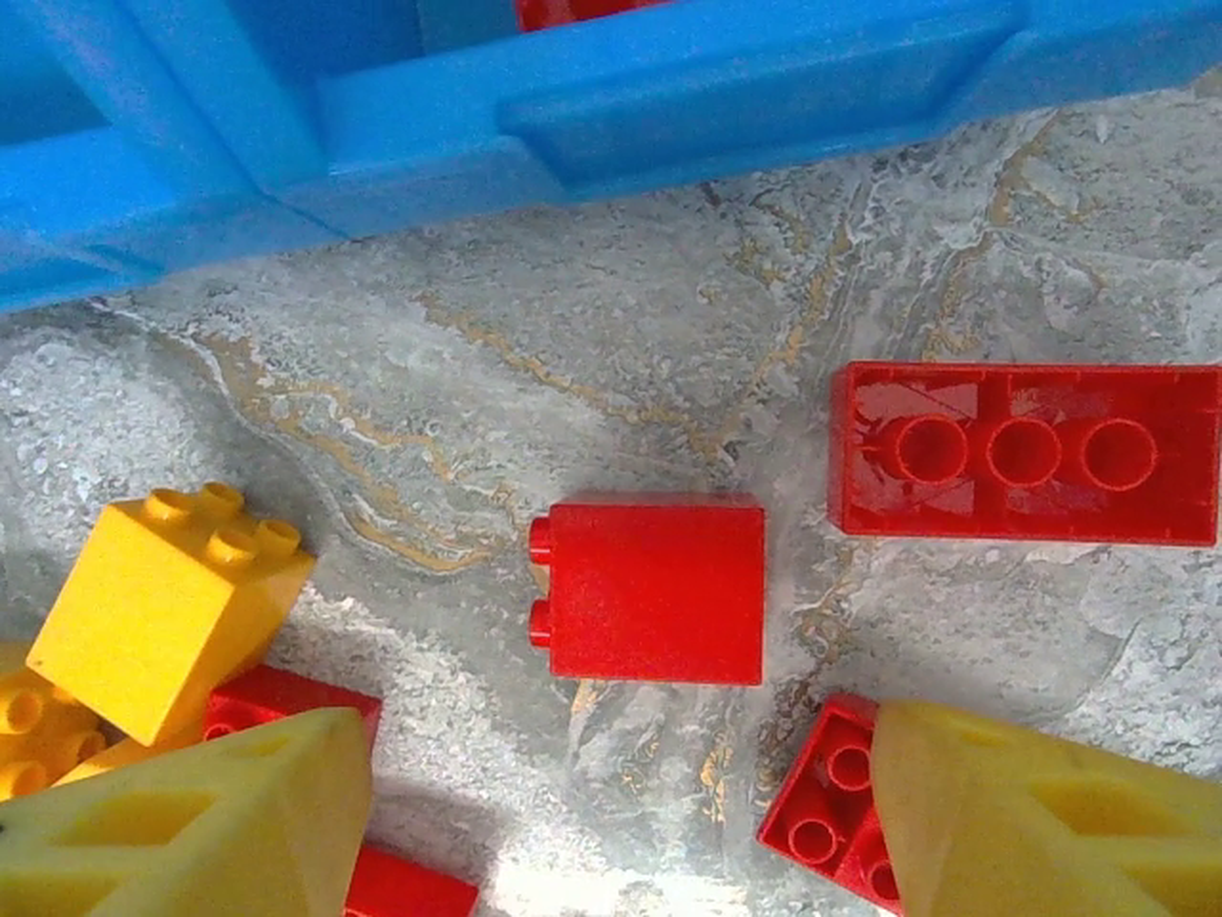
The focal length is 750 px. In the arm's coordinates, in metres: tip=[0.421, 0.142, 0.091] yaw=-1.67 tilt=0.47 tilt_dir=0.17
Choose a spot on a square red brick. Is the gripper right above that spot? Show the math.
Square red brick: at (650, 593)
Going straight down, the gripper lands at: (650, 660)
Gap right in the image ≈ 0.000 m
Gap up in the image ≈ 0.012 m
Image right, in the arm's axes = (cos(yaw), sin(yaw)) = (cos(-1.67), sin(-1.67)) = (-0.099, -0.995)
Image up, in the arm's axes = (-sin(yaw), cos(yaw)) = (0.995, -0.099)
Move = gap right × image right + gap up × image up = 0.000 × (-0.099, -0.995) + 0.012 × (0.995, -0.099) = (0.012, -0.001) m
Target = tip + move = (0.421, 0.142) + (0.012, -0.001) = (0.433, 0.141) m
Length of the move = √(0.012² + (-0.001)²) = 0.012 m
Lined up (within 0.02 m)? 0.012 < 0.02, so yes
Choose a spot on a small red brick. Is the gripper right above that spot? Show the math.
Small red brick: at (821, 803)
Going straight down, the gripper lands at: (650, 660)
Gap right in the image ≈ 0.031 m
Gap up in the image ≈ -0.031 m
Image right, in the arm's axes = (cos(yaw), sin(yaw)) = (cos(-1.67), sin(-1.67)) = (-0.099, -0.995)
Image up, in the arm's axes = (-sin(yaw), cos(yaw)) = (0.995, -0.099)
Move = gap right × image right + gap up × image up = 0.031 × (-0.099, -0.995) + (-0.031) × (0.995, -0.099) = (-0.034, -0.028) m
Target = tip + move = (0.421, 0.142) + (-0.034, -0.028) = (0.387, 0.114) m
Length of the move = √((-0.034)² + (-0.028)²) = 0.044 m
Lined up (within 0.02 m)? 0.044 ≥ 0.02, so no
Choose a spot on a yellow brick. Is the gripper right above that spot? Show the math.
Yellow brick: at (163, 604)
Going straight down, the gripper lands at: (650, 660)
Gap right in the image ≈ -0.095 m
Gap up in the image ≈ 0.009 m
Image right, in the arm's axes = (cos(yaw), sin(yaw)) = (cos(-1.67), sin(-1.67)) = (-0.099, -0.995)
Image up, in the arm's axes = (-sin(yaw), cos(yaw)) = (0.995, -0.099)
Move = gap right × image right + gap up × image up = -0.095 × (-0.099, -0.995) + 0.009 × (0.995, -0.099) = (0.018, 0.094) m
Target = tip + move = (0.421, 0.142) + (0.018, 0.094) = (0.439, 0.236) m
Length of the move = √(0.018² + 0.094²) = 0.096 m
Lined up (within 0.02 m)? 0.096 ≥ 0.02, so no
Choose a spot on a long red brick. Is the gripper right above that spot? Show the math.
Long red brick: at (1024, 455)
Going straight down, the gripper lands at: (650, 660)
Gap right in the image ≈ 0.068 m
Gap up in the image ≈ 0.035 m
Image right, in the arm's axes = (cos(yaw), sin(yaw)) = (cos(-1.67), sin(-1.67)) = (-0.099, -0.995)
Image up, in the arm's axes = (-sin(yaw), cos(yaw)) = (0.995, -0.099)
Move = gap right × image right + gap up × image up = 0.068 × (-0.099, -0.995) + 0.035 × (0.995, -0.099) = (0.028, -0.071) m
Target = tip + move = (0.421, 0.142) + (0.028, -0.071) = (0.449, 0.071) m
Length of the move = √(0.028² + (-0.071)²) = 0.076 m
Lined up (within 0.02 m)? 0.076 ≥ 0.02, so no
